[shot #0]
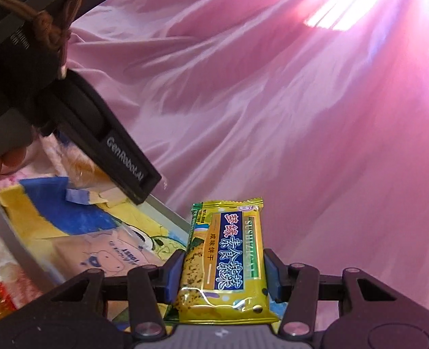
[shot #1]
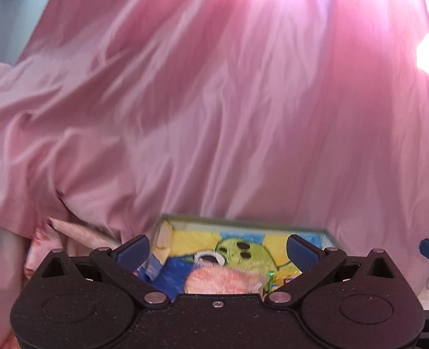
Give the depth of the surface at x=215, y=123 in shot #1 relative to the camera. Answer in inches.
approximately 15.9 inches
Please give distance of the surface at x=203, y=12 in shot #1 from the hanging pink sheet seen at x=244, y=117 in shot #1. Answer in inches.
approximately 10.1 inches
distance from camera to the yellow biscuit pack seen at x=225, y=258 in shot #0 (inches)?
approximately 4.9 inches
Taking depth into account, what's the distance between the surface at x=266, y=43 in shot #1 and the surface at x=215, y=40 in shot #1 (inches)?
approximately 5.3 inches
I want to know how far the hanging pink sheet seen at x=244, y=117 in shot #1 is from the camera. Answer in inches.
approximately 14.1 inches
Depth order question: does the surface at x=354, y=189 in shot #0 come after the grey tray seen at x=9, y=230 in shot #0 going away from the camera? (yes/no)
yes
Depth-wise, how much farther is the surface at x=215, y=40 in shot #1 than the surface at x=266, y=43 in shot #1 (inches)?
approximately 3.2 inches
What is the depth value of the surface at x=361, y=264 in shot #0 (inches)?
approximately 14.8 inches
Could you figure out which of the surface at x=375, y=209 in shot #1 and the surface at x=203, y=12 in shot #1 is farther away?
the surface at x=375, y=209 in shot #1
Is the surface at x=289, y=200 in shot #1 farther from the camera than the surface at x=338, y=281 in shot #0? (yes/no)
yes
